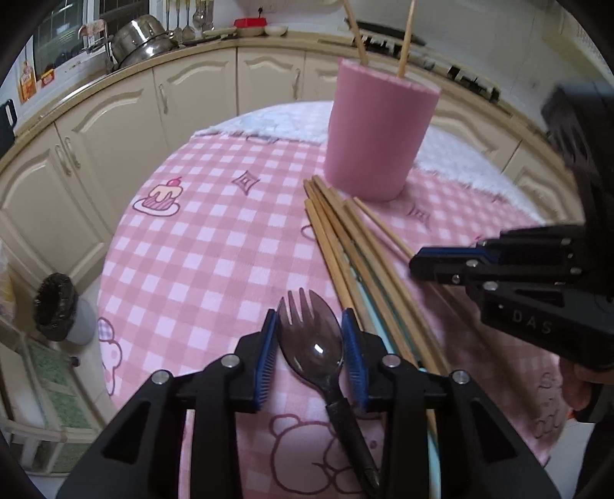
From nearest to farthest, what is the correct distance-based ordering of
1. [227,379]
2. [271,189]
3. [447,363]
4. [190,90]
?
[227,379]
[447,363]
[271,189]
[190,90]

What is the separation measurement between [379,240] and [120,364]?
20.1 cm

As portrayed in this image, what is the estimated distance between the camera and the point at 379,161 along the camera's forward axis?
167 mm

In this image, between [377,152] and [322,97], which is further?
[322,97]

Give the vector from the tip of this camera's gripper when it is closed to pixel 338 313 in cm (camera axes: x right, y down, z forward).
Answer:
(1.8, -0.1, 0.8)

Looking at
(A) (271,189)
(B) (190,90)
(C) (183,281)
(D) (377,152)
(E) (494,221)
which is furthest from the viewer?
(B) (190,90)

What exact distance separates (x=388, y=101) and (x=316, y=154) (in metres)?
0.119

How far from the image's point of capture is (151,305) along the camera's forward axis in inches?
4.89

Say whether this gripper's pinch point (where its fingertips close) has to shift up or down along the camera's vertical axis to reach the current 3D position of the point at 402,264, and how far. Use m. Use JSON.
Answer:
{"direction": "up", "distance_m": 0.029}

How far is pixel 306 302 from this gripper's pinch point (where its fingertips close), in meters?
0.009

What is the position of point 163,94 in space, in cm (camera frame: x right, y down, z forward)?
(-59.1, -65.9, 64.9)

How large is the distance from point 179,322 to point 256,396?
8.3cm

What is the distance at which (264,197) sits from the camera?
18.9cm

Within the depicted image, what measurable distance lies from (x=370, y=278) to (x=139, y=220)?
7.47 inches

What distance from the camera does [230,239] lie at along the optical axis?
0.525 feet

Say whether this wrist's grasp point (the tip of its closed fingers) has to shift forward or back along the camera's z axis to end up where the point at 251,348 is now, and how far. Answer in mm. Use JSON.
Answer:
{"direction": "back", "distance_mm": 42}

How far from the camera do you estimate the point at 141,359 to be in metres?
0.104

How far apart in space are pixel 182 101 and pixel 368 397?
114.2cm

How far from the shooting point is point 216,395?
0.196 feet

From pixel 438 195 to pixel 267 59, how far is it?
0.991m

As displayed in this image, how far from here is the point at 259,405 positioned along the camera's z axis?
66 millimetres

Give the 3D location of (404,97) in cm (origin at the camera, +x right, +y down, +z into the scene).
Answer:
(6.3, -10.5, 12.0)

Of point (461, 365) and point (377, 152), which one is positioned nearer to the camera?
point (461, 365)

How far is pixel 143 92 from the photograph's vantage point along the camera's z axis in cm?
56.5

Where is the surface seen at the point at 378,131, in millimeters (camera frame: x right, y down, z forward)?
(50, -90, 147)

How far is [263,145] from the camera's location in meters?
0.238

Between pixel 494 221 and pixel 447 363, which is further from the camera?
pixel 494 221
